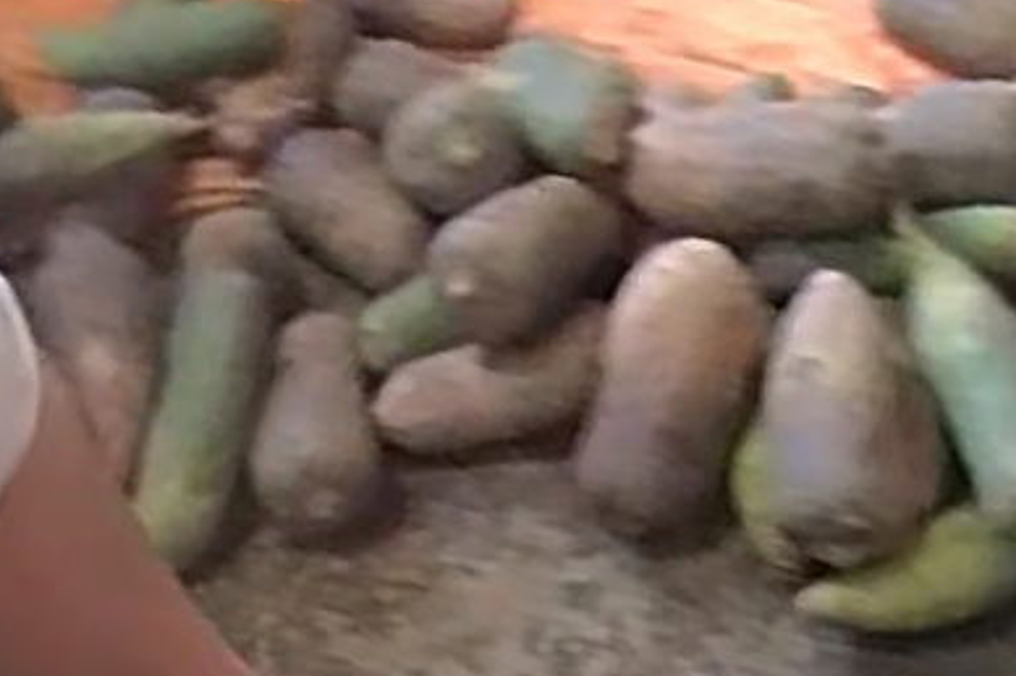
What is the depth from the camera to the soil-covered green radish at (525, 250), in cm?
95.3
